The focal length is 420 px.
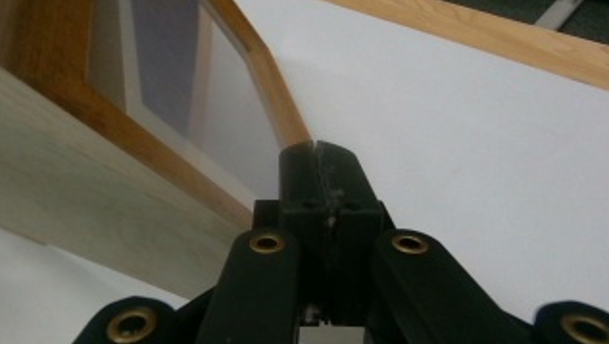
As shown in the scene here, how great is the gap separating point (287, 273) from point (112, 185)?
40 mm

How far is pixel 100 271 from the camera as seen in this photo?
22.7cm

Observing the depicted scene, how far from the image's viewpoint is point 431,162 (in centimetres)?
26.9

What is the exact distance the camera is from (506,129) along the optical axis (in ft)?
0.935

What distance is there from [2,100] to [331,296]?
0.221ft

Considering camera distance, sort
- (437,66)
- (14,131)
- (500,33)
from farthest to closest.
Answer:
1. (500,33)
2. (437,66)
3. (14,131)

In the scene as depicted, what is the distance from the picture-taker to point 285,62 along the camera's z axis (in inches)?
13.50

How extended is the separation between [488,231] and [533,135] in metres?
0.086

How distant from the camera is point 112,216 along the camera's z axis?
87 millimetres

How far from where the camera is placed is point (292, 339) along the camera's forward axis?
0.054m

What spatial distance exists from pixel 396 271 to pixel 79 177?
0.197 feet

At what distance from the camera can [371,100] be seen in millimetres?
308

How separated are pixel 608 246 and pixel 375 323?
207 mm

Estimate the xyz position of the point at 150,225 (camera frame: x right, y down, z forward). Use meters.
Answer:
(-0.034, 0.012, 0.091)

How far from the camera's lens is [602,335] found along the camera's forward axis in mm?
59

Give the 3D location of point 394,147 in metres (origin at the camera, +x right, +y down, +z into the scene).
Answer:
(0.059, -0.017, 0.279)

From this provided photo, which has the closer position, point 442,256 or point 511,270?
point 442,256

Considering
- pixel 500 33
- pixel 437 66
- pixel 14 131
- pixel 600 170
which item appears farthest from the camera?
pixel 500 33

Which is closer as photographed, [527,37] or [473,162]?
[473,162]

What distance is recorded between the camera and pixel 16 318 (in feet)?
0.690

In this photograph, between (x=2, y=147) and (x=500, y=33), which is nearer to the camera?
(x=2, y=147)

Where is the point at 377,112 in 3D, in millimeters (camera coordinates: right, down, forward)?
(51, -42, 300)

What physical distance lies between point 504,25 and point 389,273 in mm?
400
